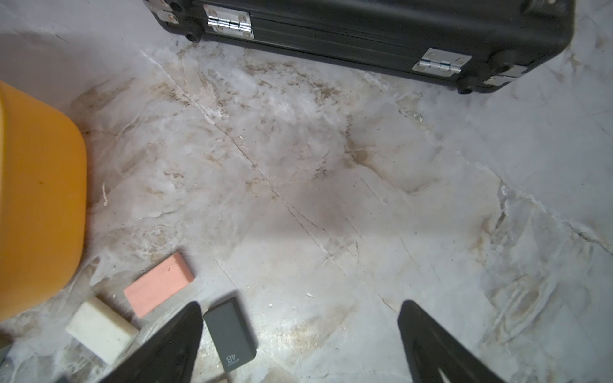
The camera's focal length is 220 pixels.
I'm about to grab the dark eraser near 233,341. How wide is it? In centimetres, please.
About 2.7 centimetres across.
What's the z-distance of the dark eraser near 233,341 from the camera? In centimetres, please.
Its depth is about 16.4 centimetres.
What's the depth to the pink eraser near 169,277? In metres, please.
It's 0.166 metres away.
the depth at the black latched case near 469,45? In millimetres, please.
146 millimetres or so.
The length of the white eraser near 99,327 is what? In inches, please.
Somewhere around 1.8 inches.
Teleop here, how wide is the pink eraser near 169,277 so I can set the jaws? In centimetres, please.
Probably around 2.4 centimetres.
